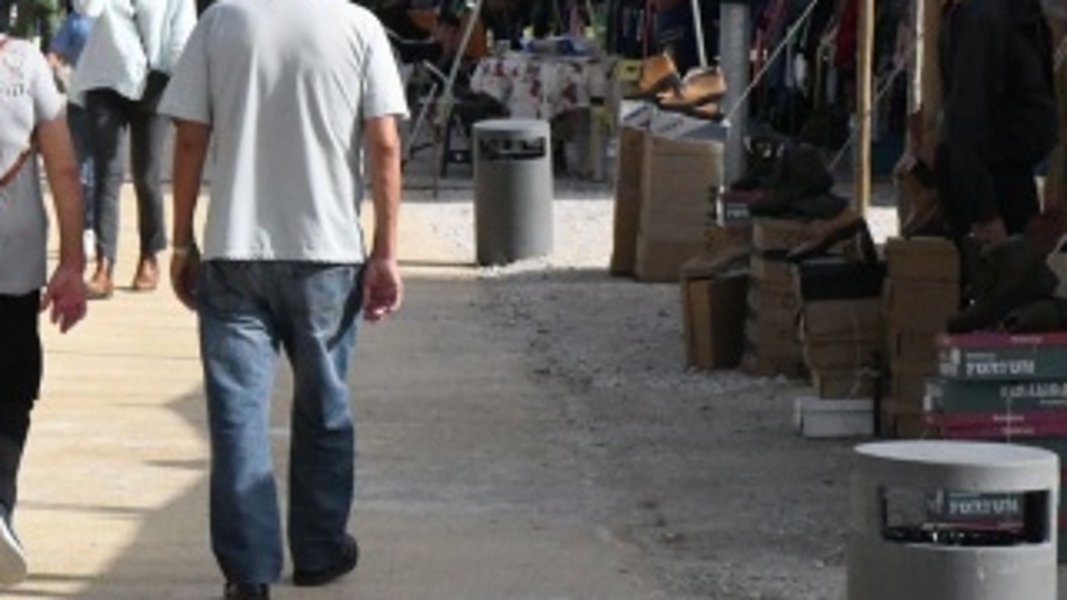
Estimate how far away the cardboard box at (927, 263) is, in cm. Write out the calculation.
Edges: (883, 260), (960, 260)
True size ≈ 25.7 cm
Size in pixels = 960 - 883 = 77 px
Focal length ≈ 3550 px
Distance from the camera = focal length × true size / size in pixels = 3550 × 25.7 / 77 = 1184.9 cm
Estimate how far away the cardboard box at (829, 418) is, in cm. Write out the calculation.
Edges: (794, 417), (874, 419)
True size ≈ 28.5 cm
Size in pixels = √((874 - 794)² + (419 - 417)²) = 80 px
Distance from the camera = focal length × true size / size in pixels = 3550 × 28.5 / 80 = 1264.7 cm
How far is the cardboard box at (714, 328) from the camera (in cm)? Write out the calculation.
Edges: (714, 274), (714, 370)
True size ≈ 39.7 cm
Size in pixels = 370 - 274 = 96 px
Distance from the camera = focal length × true size / size in pixels = 3550 × 39.7 / 96 = 1468.1 cm
